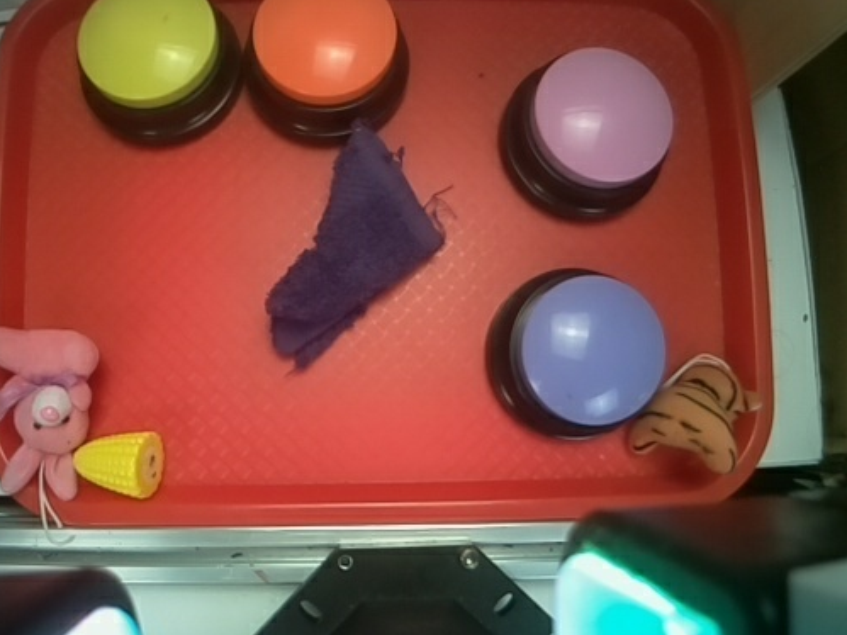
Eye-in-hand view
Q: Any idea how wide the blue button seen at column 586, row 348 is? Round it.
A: 8 cm.
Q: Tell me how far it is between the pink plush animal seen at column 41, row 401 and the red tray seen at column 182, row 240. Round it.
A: 11 cm.
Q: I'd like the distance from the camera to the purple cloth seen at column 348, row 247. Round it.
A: 28 cm.
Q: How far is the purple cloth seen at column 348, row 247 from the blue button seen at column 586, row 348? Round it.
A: 13 cm.
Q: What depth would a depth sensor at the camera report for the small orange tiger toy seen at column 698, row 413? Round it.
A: 27 cm.
